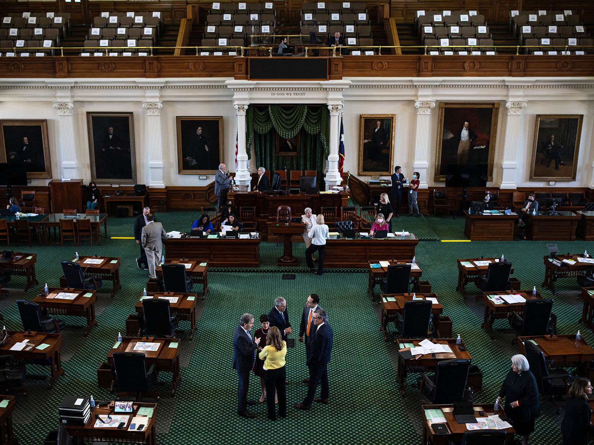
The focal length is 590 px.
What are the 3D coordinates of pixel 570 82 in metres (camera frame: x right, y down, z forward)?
(7.95, -4.08, 17.21)

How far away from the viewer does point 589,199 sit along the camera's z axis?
1807cm

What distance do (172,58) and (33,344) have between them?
424 inches

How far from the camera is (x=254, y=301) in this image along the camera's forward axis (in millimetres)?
11877

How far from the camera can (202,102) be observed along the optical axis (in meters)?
17.9

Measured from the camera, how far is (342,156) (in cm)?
1718

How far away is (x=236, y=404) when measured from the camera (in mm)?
8446

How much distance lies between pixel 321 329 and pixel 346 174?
34.0 ft

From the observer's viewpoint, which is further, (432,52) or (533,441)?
(432,52)

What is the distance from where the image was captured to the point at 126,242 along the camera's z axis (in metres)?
15.5

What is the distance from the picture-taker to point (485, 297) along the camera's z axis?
35.1 ft

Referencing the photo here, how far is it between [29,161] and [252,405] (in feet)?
43.1

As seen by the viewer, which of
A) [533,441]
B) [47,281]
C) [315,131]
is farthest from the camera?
[315,131]

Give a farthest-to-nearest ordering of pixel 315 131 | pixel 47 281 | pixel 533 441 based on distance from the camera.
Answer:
pixel 315 131 → pixel 47 281 → pixel 533 441

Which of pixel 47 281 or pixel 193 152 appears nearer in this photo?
pixel 47 281

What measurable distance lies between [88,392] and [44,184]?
11.5 meters

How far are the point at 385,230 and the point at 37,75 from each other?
11.4 m

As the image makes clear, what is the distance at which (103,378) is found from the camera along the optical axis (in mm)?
8652

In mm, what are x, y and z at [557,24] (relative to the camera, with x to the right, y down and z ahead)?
(8579, -6536, 19536)

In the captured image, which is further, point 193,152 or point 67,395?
point 193,152

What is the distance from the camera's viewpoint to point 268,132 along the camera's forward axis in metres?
17.7

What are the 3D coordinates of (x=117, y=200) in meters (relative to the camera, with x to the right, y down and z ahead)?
(-5.42, -0.66, 17.67)

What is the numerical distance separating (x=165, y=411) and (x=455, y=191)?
41.3 feet
